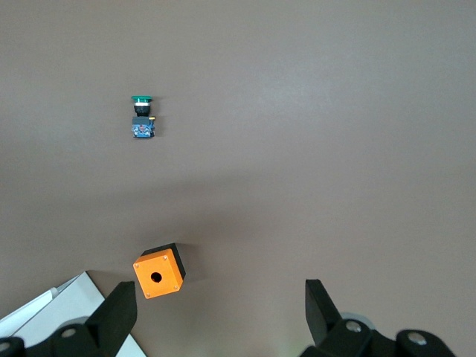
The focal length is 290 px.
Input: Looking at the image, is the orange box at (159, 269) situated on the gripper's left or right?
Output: Left
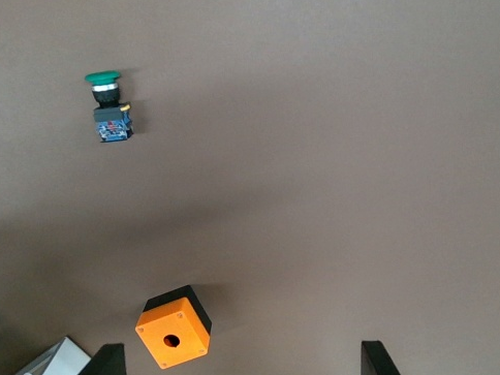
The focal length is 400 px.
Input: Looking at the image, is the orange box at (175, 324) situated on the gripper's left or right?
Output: Left
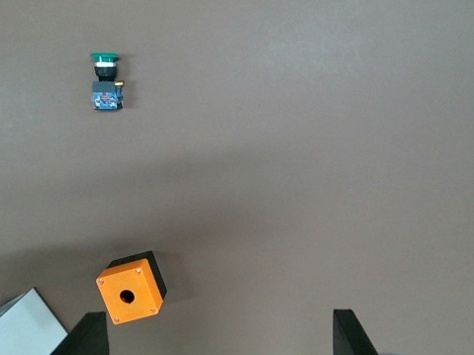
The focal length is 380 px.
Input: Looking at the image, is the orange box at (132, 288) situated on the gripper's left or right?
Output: Left
